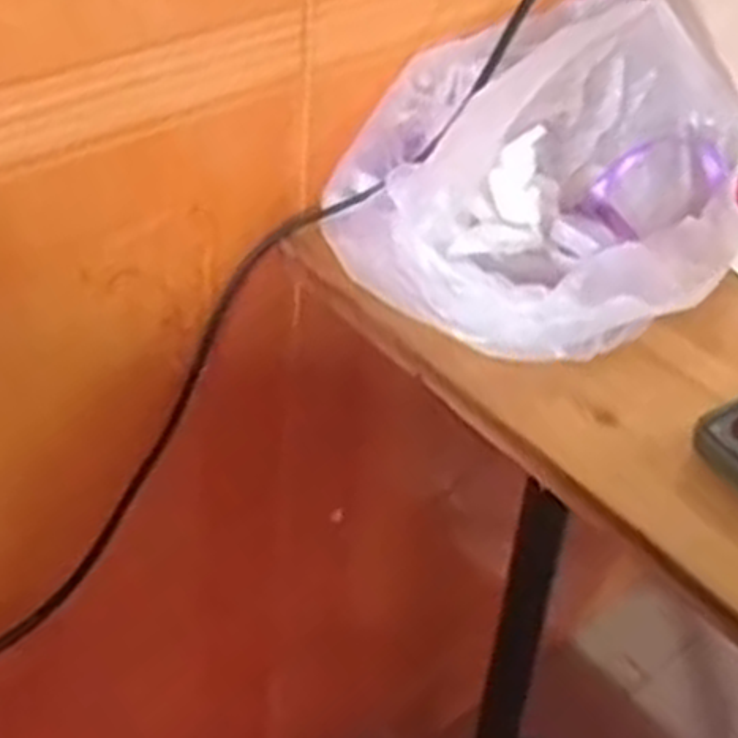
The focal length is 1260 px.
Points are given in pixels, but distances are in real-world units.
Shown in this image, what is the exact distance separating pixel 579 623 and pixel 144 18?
39.20 inches

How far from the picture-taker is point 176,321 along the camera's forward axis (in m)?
0.703

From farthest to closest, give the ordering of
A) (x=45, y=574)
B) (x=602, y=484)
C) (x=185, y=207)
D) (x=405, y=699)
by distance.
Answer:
(x=405, y=699) → (x=45, y=574) → (x=185, y=207) → (x=602, y=484)

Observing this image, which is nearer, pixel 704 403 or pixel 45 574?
pixel 704 403

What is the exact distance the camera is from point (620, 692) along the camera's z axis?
1402 millimetres

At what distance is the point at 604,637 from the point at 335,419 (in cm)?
65.1

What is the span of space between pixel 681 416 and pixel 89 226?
30.5 cm

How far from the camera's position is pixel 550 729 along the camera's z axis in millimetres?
1459

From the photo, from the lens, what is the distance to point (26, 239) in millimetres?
603

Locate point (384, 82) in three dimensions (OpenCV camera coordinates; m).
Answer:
(0.009, -0.160, 0.699)

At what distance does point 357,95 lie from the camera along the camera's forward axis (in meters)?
0.692

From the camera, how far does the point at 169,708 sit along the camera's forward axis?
953 mm

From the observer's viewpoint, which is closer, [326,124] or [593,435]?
[593,435]

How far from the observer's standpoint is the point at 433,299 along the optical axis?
2.064ft

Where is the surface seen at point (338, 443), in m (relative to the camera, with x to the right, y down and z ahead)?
(-0.021, 0.052, 0.888)

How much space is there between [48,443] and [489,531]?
1.426 ft

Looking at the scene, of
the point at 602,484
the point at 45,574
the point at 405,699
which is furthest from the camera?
the point at 405,699

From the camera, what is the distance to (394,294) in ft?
2.121

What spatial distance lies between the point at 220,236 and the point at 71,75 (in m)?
0.146

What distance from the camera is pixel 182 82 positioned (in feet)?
2.027

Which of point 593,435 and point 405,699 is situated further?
point 405,699

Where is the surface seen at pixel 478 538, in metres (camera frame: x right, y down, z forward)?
(0.088, 0.136, 1.025)

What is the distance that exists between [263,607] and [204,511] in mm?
148
